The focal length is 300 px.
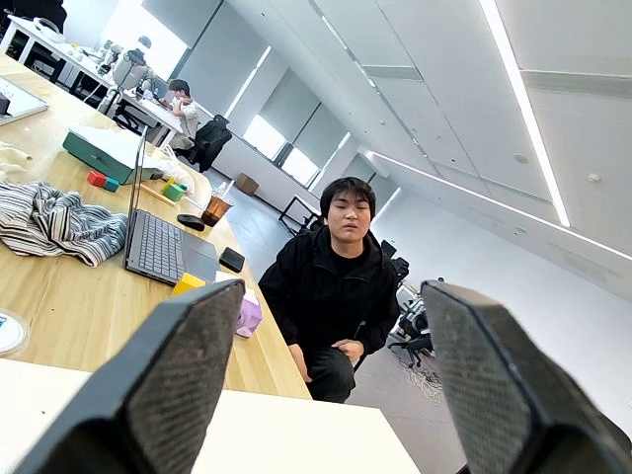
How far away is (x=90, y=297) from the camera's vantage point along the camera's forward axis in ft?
1.67

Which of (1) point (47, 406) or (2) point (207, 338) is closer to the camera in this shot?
(2) point (207, 338)

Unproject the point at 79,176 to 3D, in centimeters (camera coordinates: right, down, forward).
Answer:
(-65.1, -22.2, 79.2)

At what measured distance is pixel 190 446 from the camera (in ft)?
0.22

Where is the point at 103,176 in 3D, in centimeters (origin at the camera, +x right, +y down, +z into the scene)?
(-61.1, -23.1, 82.4)

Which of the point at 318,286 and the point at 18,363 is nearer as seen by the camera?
the point at 18,363

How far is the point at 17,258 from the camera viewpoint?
1.557ft

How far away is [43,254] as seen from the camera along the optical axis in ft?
1.66

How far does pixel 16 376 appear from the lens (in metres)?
0.32

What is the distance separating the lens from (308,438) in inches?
21.40

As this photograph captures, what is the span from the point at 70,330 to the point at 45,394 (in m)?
0.13

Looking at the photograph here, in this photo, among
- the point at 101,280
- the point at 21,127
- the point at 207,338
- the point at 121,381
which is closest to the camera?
the point at 121,381

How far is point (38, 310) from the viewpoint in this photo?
1.405 feet

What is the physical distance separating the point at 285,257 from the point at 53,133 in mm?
794

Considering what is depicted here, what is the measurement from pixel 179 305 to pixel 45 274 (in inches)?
23.57

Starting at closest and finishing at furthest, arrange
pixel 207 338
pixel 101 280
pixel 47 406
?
pixel 207 338 → pixel 47 406 → pixel 101 280

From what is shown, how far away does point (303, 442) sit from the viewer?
0.53 m

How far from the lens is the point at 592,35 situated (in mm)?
1564

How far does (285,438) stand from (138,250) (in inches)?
20.30

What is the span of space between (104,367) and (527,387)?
75 millimetres

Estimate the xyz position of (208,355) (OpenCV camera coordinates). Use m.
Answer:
(-0.029, 0.024, 0.075)

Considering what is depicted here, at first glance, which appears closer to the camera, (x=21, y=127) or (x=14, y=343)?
(x=14, y=343)

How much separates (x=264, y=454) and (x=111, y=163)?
34.83 inches
